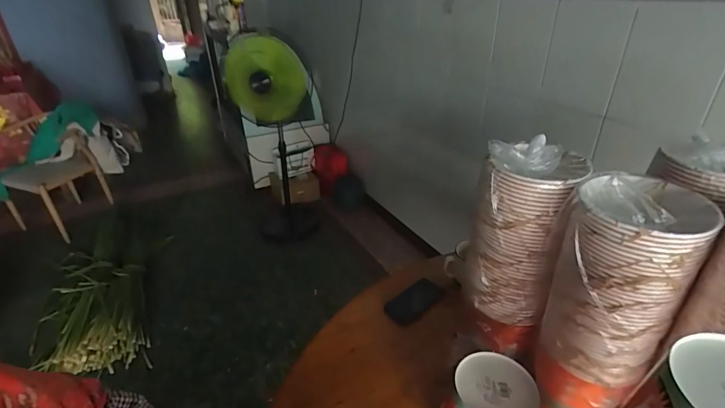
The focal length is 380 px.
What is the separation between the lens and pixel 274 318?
192.1cm

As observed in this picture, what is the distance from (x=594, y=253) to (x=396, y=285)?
567 millimetres

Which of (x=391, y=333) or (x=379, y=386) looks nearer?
(x=379, y=386)

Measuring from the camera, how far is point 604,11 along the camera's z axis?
1195 mm

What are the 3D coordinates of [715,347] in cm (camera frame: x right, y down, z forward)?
(33.3, 13.6, 36.1)

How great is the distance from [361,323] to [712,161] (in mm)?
722

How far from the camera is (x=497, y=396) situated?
2.004ft

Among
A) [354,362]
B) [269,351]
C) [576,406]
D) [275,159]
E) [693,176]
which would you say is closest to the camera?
[693,176]

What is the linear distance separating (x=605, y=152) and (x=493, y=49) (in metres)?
0.61

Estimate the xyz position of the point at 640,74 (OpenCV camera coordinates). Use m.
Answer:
(0.761, -0.355, 1.045)

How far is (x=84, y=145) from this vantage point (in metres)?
2.26

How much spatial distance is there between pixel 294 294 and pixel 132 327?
759 mm

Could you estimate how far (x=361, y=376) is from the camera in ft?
2.61

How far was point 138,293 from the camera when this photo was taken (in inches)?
77.43

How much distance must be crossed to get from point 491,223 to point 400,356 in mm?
375

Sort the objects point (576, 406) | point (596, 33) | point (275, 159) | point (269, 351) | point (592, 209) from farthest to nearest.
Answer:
point (275, 159)
point (269, 351)
point (596, 33)
point (576, 406)
point (592, 209)

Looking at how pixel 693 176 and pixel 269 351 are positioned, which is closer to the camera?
pixel 693 176

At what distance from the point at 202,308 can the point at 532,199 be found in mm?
1828

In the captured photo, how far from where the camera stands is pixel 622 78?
3.598ft

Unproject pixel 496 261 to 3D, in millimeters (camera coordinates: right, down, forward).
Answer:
(245, 105, 699)

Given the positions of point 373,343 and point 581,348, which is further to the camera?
point 373,343

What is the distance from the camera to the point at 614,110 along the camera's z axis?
113.3 centimetres

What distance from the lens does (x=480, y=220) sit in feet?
2.32
